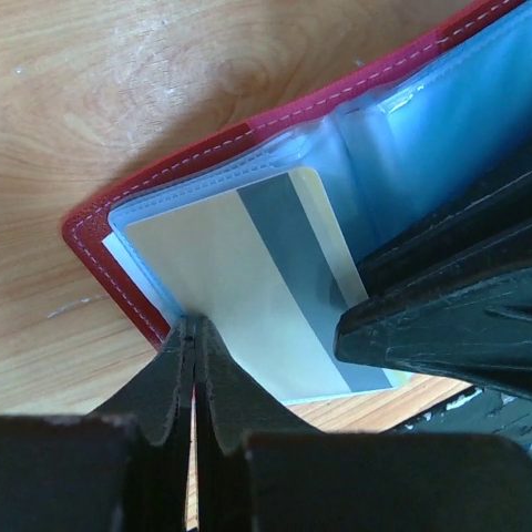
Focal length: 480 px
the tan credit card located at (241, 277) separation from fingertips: 0.03m
